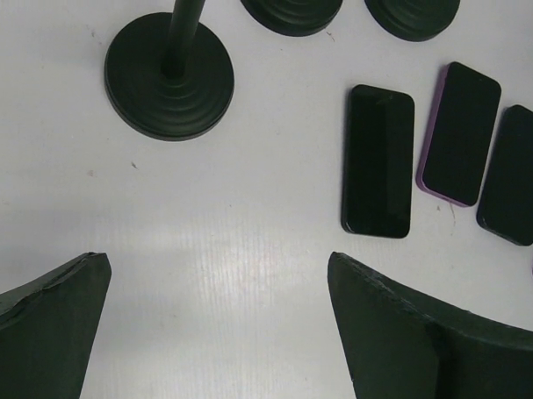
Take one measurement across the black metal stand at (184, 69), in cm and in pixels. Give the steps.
Actual span ≈ 11.2 cm
Edge pixels: (112, 101), (226, 51)
Span in the image = √((226 - 112)² + (101 - 51)²) = 124 px
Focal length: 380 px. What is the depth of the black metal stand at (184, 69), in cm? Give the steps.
Distance from the camera = focal length × actual span / span in the image = 380 × 11.2 / 124 = 34.3 cm
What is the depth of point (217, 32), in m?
0.35
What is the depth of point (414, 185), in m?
0.39
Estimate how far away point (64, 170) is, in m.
0.31
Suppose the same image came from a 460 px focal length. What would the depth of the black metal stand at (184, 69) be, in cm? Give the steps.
Distance from the camera = focal length × actual span / span in the image = 460 × 11.2 / 124 = 41.5 cm
